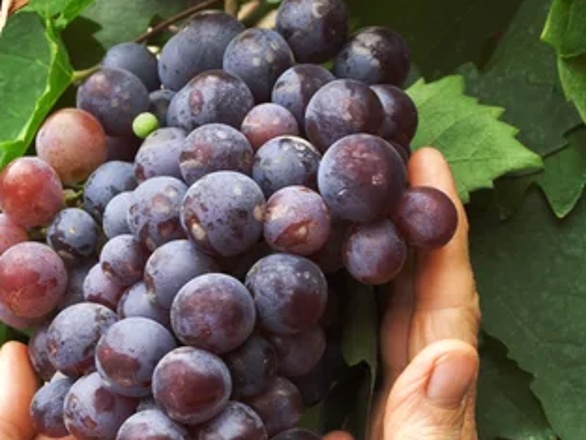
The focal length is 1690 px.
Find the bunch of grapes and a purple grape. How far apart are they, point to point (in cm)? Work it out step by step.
Bunch of grapes: pixel (212, 298), depth ≈ 43.3 cm
Purple grape: pixel (362, 178), depth ≈ 43.9 cm
Difference across the image ≈ 5.0 cm
Depth difference = 43.9 − 43.3 = 0.6 cm
Distance = √(difference across the image² + depth difference²) = √(5.0² + 0.6²) = 5.0 cm
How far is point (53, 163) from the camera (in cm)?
48.3
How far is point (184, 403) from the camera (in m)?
0.43
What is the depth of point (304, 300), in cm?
44.0
